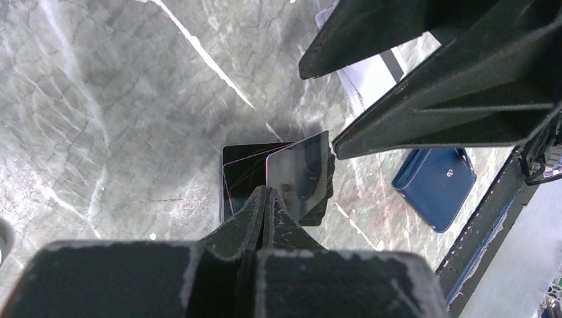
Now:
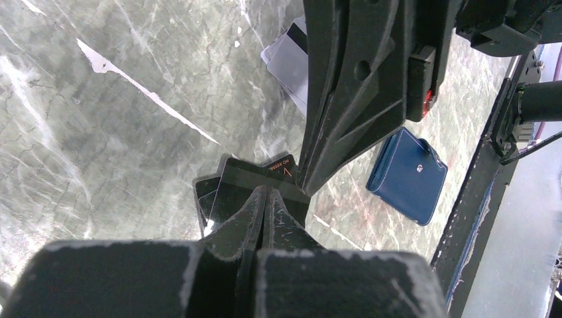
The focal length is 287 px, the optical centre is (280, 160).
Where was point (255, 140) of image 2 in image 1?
[292, 112]
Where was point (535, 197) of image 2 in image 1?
[546, 223]
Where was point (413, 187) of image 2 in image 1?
[439, 192]
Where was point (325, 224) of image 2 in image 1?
[345, 215]
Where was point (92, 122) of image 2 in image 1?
[122, 58]
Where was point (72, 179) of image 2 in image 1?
[92, 118]
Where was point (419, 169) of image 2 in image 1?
[449, 174]
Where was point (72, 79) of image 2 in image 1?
[107, 2]
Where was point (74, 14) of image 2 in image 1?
out of view
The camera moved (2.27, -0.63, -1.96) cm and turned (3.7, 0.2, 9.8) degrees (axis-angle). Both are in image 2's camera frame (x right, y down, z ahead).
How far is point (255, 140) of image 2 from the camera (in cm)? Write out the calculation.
Match in image 1: (292, 112)
Lens distortion: small
With the camera's turn undone = (292, 112) rotated by (-3.7, -0.2, -9.8) degrees = (284, 130)
Parallax in x = 284 − 255 = 29 px
Pixels from centre = 284 − 280 = 4 px
Depth = (focal length × move right − pixels from centre × move ahead) / parallax = (287 × 2.27 − 4 × (-1.96)) / 29 = (651.49 − (-7.84)) / 29 = 659.33 / 29 = 22.7 cm
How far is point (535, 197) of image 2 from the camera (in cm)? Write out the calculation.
Match in image 1: (546, 223)
Lens distortion: small
With the camera's turn undone = (546, 223) rotated by (-3.7, -0.2, -9.8) degrees = (556, 196)
Parallax in x = 556 − 535 = 21 px
Pixels from centre = 556 − 280 = 276 px
Depth = (focal length × move right − pixels from centre × move ahead) / parallax = (287 × 2.27 − 276 × (-1.96)) / 21 = (651.49 − (-540.96)) / 21 = 1192.45 / 21 = 56.8 cm
